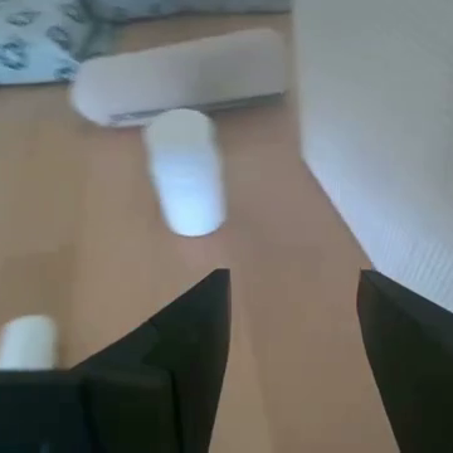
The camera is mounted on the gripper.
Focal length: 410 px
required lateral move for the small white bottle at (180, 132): left
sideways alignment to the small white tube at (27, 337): left: 0.121 m
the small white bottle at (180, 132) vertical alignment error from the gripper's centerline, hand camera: up: 0.027 m
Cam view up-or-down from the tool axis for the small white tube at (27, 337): down
